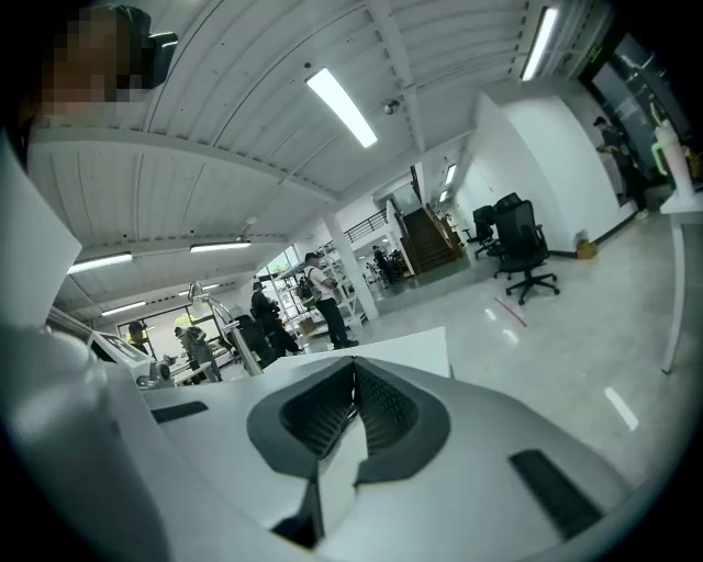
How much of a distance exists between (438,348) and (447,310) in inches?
92.09

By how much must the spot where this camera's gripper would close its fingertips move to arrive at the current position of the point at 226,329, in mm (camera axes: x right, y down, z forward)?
(-336, 92, 271)

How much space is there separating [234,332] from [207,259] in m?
4.33

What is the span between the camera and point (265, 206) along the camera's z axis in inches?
108.41

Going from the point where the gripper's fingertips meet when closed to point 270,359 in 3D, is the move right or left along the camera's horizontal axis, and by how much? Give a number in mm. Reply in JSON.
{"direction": "left", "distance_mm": 1177}

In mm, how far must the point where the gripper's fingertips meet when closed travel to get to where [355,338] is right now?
3031

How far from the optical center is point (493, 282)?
2.21 metres

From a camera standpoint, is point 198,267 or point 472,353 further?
point 198,267

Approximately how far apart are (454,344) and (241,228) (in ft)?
13.38

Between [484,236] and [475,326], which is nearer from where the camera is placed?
[475,326]

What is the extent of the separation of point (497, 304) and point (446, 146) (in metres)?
3.19

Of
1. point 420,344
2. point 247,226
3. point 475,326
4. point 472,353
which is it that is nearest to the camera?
point 420,344

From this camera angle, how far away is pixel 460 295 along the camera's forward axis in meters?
2.48

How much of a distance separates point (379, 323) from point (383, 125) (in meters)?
3.40

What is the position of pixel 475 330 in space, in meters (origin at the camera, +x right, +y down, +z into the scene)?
(1.286, 0.570, 1.468)

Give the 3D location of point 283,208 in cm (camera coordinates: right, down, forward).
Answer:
(-139.4, -139.9, 308.2)

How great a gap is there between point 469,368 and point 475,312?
0.98 metres

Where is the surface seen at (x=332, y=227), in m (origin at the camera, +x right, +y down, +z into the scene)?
(-0.469, -1.129, 3.701)

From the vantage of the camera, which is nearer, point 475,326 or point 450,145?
point 475,326

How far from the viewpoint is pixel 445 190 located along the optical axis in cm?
444.1

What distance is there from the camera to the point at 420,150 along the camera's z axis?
2554 mm

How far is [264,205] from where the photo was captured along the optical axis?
2715mm

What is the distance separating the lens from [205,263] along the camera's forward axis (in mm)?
3398

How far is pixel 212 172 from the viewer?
4.897 ft

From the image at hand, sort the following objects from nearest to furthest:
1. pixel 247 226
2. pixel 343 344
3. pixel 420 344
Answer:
pixel 420 344 → pixel 343 344 → pixel 247 226

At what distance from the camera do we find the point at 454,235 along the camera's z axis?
4.21 m

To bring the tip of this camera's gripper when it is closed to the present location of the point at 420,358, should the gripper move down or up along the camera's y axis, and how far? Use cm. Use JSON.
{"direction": "down", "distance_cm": 13.0}
